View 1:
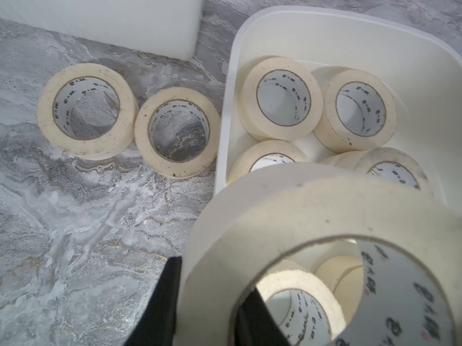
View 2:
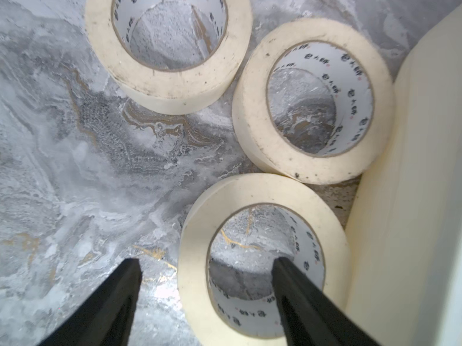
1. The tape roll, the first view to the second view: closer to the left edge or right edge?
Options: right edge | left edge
right edge
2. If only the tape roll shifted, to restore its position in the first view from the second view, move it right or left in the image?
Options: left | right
left
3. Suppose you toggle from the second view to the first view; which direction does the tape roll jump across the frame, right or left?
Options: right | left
left
